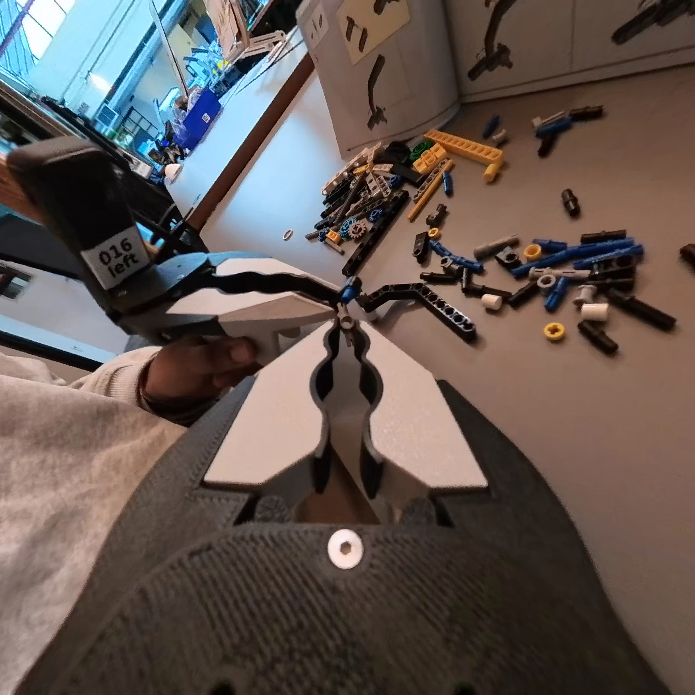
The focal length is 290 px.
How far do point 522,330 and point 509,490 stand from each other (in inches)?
4.14

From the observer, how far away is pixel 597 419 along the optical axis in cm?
11.3

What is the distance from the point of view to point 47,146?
0.153 metres

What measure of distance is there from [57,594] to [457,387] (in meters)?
0.225

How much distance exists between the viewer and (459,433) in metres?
0.076

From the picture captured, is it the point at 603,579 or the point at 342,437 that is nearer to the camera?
the point at 603,579

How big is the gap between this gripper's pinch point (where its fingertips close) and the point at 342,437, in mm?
80

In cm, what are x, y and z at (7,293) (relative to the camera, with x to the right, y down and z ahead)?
(-400.7, -64.2, 343.5)

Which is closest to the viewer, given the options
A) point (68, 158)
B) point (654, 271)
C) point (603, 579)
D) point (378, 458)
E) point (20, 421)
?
point (378, 458)

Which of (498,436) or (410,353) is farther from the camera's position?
(410,353)

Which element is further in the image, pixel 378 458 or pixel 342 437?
pixel 342 437

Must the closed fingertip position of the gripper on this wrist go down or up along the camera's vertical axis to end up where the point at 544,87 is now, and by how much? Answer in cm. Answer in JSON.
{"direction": "up", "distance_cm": 16.5}

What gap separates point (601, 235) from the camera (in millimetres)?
136

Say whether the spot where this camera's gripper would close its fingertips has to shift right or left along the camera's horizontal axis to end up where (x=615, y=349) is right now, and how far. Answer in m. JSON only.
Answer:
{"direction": "right", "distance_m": 0.107}

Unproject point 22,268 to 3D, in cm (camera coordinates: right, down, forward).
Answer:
(-409.4, -100.2, 367.9)

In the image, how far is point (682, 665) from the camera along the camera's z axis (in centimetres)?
8.0

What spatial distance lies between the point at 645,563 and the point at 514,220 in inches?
6.52

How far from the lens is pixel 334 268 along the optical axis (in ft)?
0.906

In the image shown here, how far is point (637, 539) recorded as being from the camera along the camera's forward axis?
0.094 metres

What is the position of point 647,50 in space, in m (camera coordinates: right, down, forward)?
(0.159, -0.158, 0.155)

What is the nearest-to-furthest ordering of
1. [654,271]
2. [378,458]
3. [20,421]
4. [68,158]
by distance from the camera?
[378,458], [654,271], [68,158], [20,421]

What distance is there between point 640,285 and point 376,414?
0.427ft

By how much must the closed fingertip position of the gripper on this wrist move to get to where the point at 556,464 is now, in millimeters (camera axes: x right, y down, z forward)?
(83, 61, -38)

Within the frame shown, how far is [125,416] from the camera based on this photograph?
237mm

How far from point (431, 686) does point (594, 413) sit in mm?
117

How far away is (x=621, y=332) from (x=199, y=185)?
1.013 metres

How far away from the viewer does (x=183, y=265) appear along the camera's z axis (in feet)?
0.697
